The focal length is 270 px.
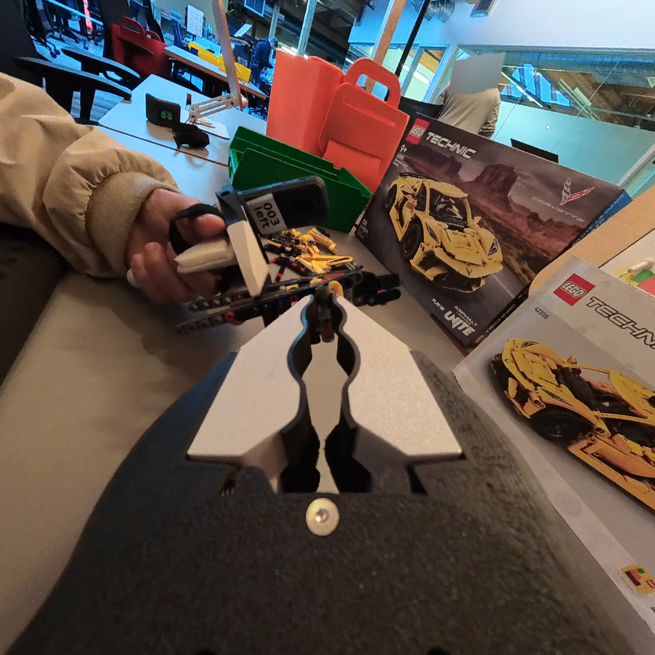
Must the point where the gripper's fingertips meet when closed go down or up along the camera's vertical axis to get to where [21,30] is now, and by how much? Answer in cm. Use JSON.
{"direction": "up", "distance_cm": 97.5}

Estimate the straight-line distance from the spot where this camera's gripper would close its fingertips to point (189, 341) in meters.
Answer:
0.17

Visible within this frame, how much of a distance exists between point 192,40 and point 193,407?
22.094 ft

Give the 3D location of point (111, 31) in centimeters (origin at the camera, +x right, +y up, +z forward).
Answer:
(-166.0, 227.0, 210.8)

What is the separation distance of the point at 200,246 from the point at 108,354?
0.12 m

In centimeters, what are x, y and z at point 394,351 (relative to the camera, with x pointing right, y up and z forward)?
(2.3, -0.8, 9.6)

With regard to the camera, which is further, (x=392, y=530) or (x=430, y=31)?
(x=430, y=31)

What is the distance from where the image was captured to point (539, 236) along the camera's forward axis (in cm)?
37.2

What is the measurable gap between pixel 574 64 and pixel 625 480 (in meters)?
5.26

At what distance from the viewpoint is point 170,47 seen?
2.29 meters

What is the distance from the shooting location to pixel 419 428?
0.228 ft

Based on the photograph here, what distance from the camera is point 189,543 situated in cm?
4.6

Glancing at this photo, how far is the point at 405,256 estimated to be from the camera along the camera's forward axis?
0.55 meters

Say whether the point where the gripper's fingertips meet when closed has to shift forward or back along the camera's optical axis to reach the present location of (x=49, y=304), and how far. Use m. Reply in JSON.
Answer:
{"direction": "forward", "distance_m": 0.080}

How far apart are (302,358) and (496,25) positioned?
20.690 feet

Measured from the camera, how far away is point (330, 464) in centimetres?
22.2

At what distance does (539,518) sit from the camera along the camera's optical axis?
0.05 m

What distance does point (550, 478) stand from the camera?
0.28 meters

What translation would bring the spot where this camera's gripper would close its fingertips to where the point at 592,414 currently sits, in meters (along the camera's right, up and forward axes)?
(0.252, -0.097, 0.108)

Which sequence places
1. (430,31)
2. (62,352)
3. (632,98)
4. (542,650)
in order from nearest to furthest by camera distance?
1. (542,650)
2. (62,352)
3. (632,98)
4. (430,31)

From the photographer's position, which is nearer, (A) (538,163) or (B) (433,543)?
(B) (433,543)

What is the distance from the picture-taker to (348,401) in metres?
0.08

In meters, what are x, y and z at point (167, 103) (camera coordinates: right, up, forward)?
(-0.421, 0.589, 0.724)

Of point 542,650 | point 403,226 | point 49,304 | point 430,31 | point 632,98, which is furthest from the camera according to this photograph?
point 430,31

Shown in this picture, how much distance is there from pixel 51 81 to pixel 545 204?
1263 mm

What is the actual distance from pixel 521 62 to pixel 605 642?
19.517 feet

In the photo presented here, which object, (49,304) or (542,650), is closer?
(542,650)
